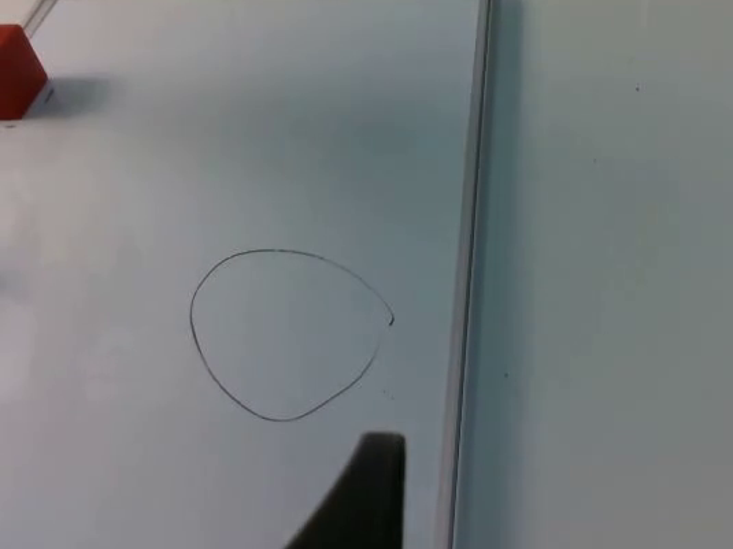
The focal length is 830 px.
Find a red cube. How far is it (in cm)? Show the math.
Pixel: (22, 74)
Opposite edges: (23, 32), (23, 114)
Size in the image = 114 - 32 = 82 px
True size ≈ 5.8 cm
Depth = focal length · true size / size in the image = 830 · 5.8 / 82 = 58.7 cm
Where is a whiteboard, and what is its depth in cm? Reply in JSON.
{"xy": [239, 171], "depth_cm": 55.7}
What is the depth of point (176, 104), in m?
0.61
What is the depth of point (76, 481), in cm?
41.8
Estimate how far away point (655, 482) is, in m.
0.40
